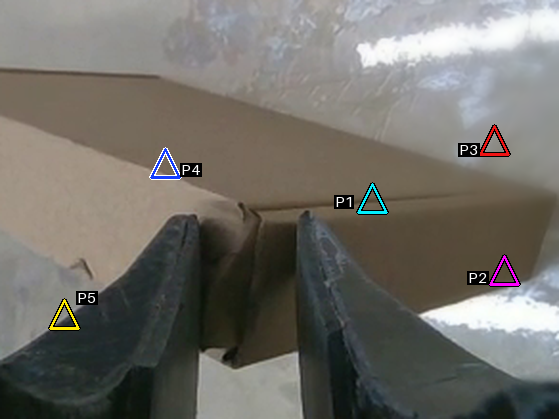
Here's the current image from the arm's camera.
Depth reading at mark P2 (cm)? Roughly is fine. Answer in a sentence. In camera coordinates, mark P2 has a depth of 22 centimeters.
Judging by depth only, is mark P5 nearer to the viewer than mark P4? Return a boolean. false
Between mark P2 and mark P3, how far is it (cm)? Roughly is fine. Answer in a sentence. The distance separating mark P3 and mark P2 is roughly 5 centimeters.
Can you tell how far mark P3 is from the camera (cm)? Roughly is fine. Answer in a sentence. Mark P3 sits 25 centimeters from the camera.
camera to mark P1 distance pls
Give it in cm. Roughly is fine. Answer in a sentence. From the lens, mark P1 is about 18 centimeters away.
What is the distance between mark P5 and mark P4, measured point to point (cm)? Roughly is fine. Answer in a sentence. Mark P4 lies at a distance from mark P5 of about 29 centimeters.
